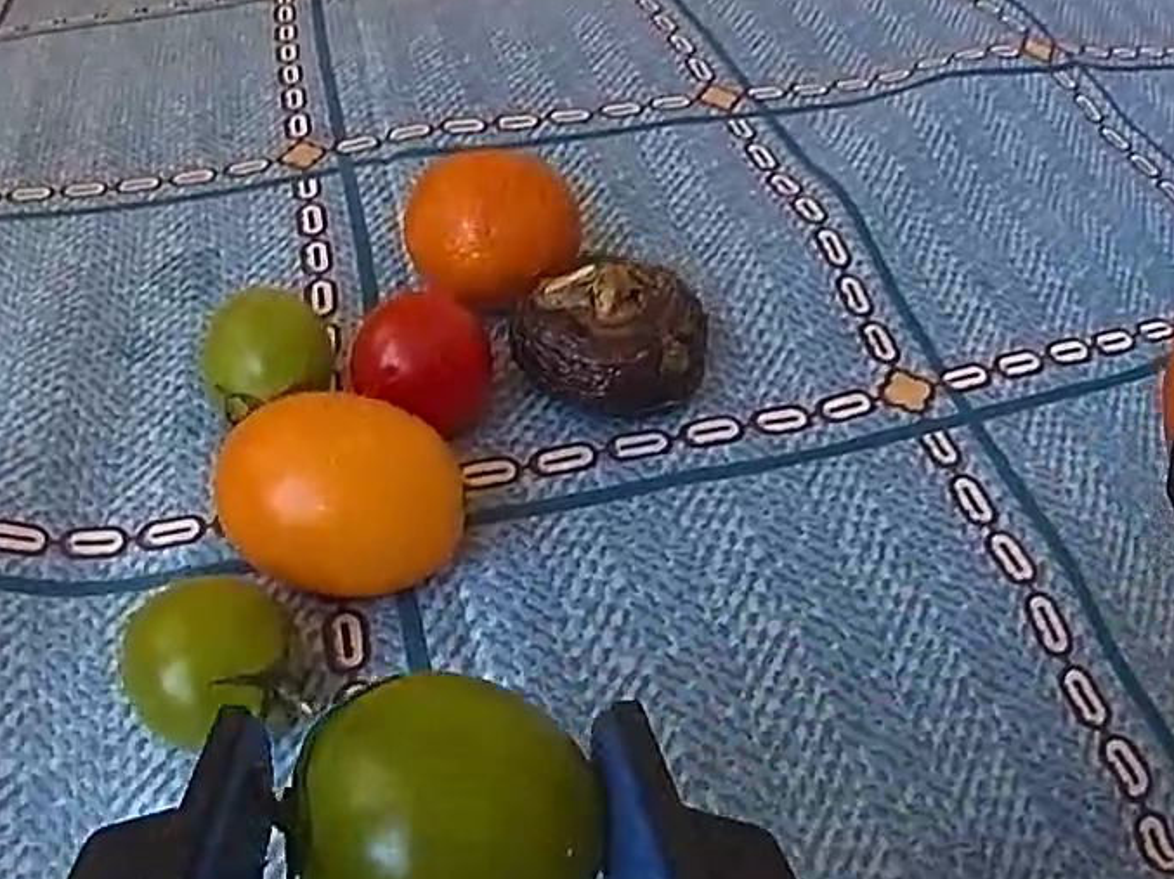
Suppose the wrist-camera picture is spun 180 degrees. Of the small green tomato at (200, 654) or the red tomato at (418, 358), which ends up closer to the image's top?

the small green tomato

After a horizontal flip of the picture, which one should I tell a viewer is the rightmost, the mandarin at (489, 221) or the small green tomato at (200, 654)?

the small green tomato

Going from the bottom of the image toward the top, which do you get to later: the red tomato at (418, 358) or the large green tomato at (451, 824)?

the red tomato

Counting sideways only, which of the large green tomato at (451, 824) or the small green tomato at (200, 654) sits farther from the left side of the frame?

the large green tomato

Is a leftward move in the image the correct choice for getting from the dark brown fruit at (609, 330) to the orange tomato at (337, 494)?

yes

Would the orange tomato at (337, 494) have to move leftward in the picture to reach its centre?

no

